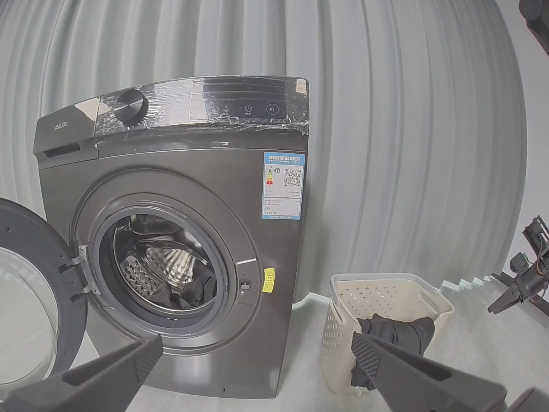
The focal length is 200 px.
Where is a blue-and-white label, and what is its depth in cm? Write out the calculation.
Pixel: (284, 184)
Edge pixels: (282, 219), (285, 153)
Apparent span = √((285 − 282)² + (219 − 153)²) = 66 px
Physical span ≈ 11.0 cm
Distance = focal length × physical span / apparent span = 200 × 11.0 / 66 = 33.3 cm
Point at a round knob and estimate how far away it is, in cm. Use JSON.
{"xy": [132, 105], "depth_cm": 26.2}
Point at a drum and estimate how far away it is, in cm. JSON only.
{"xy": [167, 269], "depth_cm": 71.0}
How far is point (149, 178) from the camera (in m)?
0.33
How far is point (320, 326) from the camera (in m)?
0.88
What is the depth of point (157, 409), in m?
0.48
